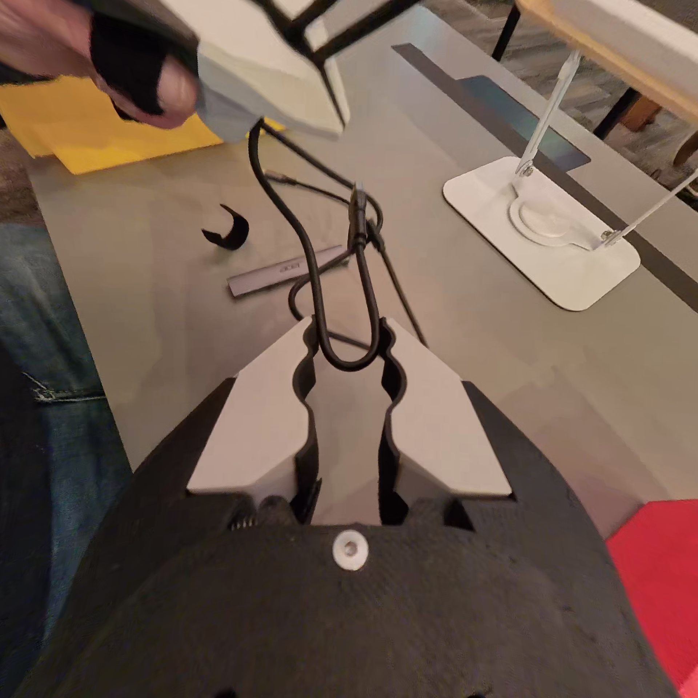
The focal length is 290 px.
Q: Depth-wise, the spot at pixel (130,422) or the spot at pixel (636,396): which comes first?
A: the spot at pixel (130,422)
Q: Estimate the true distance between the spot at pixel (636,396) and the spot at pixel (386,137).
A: around 43.1 cm
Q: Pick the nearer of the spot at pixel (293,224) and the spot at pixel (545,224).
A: the spot at pixel (293,224)
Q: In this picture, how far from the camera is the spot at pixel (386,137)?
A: around 41.2 cm
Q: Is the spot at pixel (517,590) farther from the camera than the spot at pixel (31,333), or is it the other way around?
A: the spot at pixel (31,333)
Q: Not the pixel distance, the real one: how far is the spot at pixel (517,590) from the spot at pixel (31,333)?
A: around 38.6 cm
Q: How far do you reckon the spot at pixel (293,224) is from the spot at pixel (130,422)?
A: around 19.0 cm
